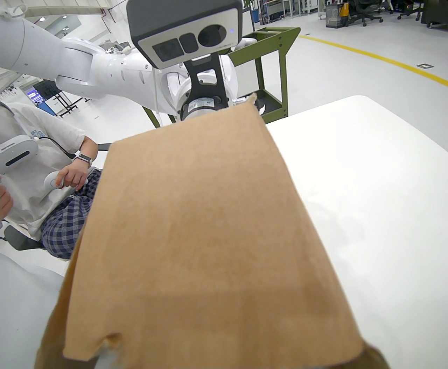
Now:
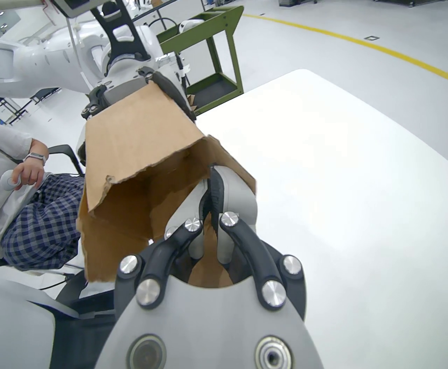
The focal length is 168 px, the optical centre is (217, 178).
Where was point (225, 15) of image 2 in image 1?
[281, 35]
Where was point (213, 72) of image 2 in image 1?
[257, 88]
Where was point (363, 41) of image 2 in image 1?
[416, 68]
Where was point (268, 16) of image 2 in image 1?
[314, 37]
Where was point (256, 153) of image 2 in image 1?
[306, 180]
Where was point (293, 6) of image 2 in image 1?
[341, 27]
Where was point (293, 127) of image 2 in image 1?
[350, 158]
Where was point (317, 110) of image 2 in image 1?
[378, 143]
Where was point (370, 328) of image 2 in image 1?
out of view
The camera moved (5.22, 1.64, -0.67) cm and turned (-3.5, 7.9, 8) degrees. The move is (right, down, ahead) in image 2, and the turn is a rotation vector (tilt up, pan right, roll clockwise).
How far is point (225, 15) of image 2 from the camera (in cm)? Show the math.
Same point in image 1: (281, 35)
Lens distortion: too large to triangulate
Depth ≈ 62.4 cm
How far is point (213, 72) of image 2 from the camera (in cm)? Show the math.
Same point in image 1: (257, 88)
Lens distortion: small
With the camera's turn undone = (257, 88) rotated by (3.5, -7.9, -8) degrees = (220, 73)
Disparity in x = 220 - 213 = 7 px, too small to triangulate
Depth ≈ 114.9 cm
